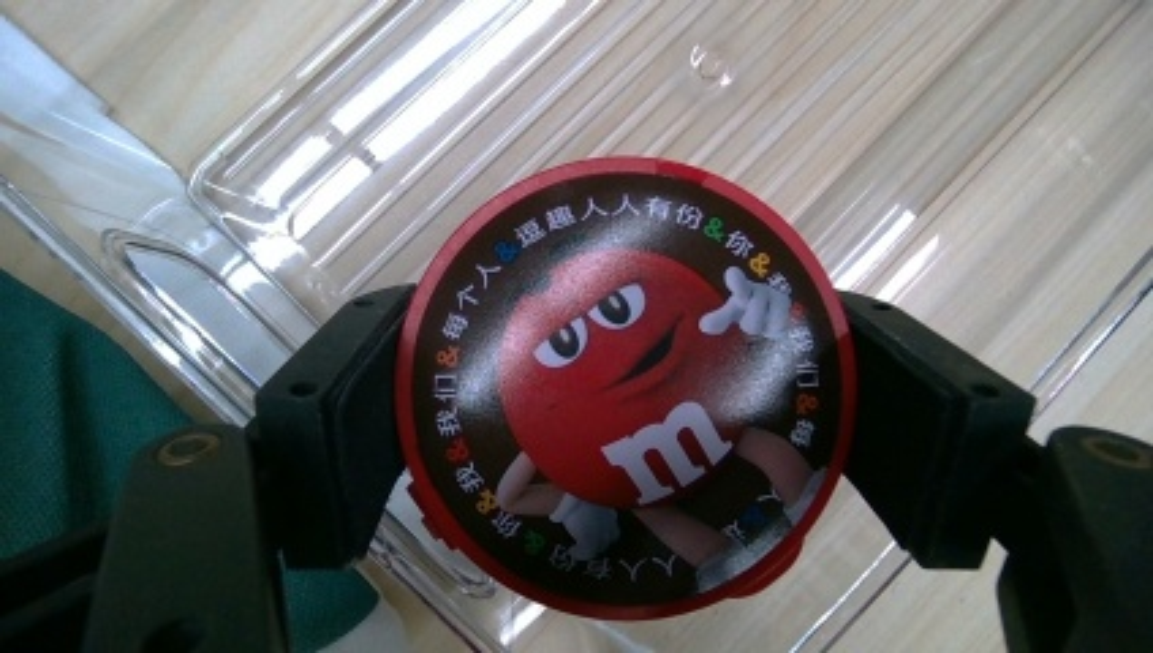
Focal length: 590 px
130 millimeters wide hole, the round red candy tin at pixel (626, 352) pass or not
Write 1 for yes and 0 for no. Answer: 1
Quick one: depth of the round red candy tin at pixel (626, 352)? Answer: 7.6 centimeters
